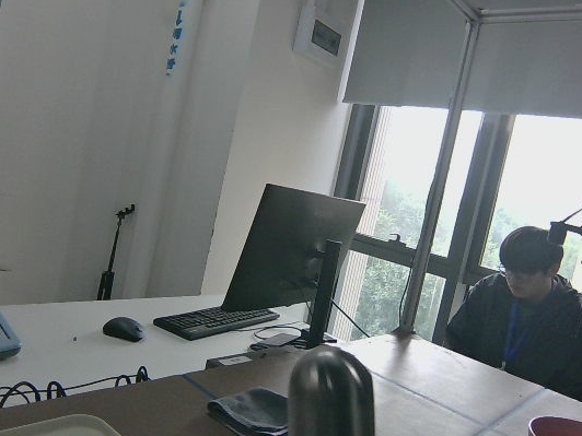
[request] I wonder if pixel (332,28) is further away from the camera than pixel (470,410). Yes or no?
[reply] yes
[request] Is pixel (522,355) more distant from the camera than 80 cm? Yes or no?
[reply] yes
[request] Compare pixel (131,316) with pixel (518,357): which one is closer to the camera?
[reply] pixel (131,316)
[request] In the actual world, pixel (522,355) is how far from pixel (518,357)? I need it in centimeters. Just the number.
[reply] 2
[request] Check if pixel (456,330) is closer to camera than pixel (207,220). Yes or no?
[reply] yes
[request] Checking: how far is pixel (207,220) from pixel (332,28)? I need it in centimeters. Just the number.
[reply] 132
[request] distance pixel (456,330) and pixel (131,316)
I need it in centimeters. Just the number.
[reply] 129
